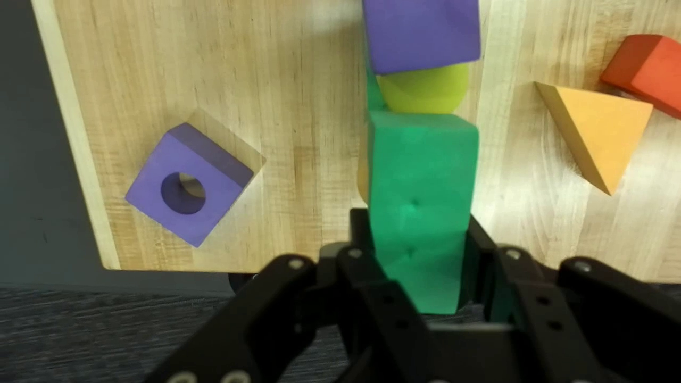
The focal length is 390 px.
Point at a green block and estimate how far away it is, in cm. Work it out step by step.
Location: (422, 144)
Endpoints: (369, 210), (469, 215)
Size in the image = sqrt((469 - 369)^2 + (215 - 210)^2) = 100 px
Actual size: about 3.7 cm
Depth = focal length * actual size / size in the image = 390 * 3.7 / 100 = 14.4 cm
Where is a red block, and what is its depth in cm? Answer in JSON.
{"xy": [644, 67], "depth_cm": 27.0}
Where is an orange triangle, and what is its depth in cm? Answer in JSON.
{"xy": [601, 120], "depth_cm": 28.4}
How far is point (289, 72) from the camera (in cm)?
32.2
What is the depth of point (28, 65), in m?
1.339
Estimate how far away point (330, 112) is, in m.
0.332
